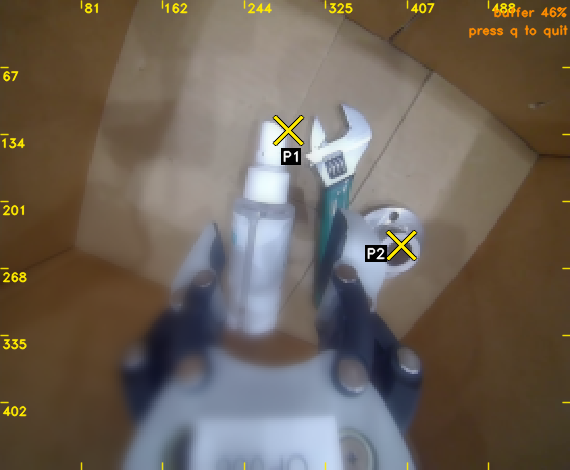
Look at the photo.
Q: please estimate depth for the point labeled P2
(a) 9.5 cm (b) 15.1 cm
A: b
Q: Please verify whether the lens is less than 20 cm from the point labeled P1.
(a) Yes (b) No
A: a
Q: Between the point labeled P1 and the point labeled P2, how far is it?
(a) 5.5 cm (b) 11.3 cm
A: b
